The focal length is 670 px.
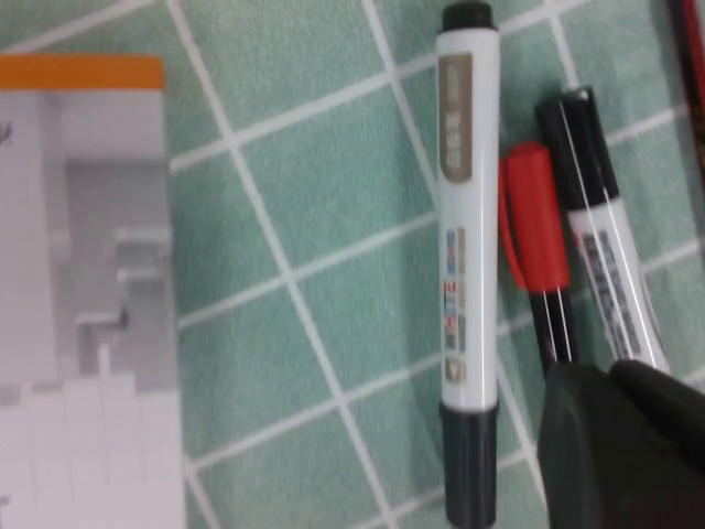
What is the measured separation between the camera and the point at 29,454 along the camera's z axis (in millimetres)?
161

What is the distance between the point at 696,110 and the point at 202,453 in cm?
16.5

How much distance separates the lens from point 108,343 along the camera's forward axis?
0.523 ft

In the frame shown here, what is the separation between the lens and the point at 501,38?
178 mm

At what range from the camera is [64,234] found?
6.07 inches

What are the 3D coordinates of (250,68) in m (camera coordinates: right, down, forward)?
(-0.024, -0.052, 0.171)

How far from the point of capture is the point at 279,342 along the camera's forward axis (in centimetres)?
18.3

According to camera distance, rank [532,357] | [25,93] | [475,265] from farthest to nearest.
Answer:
[532,357] > [475,265] > [25,93]

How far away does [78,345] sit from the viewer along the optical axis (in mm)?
158

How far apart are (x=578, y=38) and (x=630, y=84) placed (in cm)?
1.9

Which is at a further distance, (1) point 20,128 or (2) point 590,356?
(2) point 590,356

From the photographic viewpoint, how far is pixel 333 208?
0.589ft

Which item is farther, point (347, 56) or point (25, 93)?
point (347, 56)

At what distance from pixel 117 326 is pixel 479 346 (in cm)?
9.1

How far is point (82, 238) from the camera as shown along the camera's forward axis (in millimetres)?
155

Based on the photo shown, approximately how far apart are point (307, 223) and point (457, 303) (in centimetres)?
4.5

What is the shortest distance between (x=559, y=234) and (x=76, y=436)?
0.433ft

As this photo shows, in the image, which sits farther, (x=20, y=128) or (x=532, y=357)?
(x=532, y=357)

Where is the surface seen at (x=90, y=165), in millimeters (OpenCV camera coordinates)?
(-58, -24, 153)

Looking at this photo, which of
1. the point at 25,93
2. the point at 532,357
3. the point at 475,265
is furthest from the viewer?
the point at 532,357

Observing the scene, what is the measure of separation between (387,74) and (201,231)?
2.52 inches

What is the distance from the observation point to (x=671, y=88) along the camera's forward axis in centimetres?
18.5

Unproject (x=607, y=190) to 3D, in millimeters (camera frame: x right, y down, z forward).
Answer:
(67, -21, 172)
